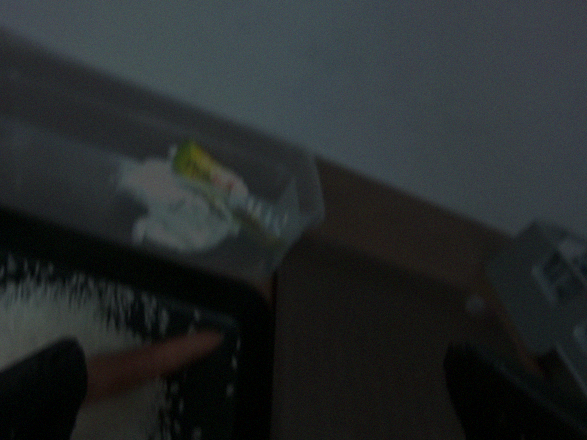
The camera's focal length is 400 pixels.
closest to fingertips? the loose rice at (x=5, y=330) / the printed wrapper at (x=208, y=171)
The loose rice
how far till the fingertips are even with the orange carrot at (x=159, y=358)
0.131 meters
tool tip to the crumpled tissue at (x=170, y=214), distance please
0.255 meters
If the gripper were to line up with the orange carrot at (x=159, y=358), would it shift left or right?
Left
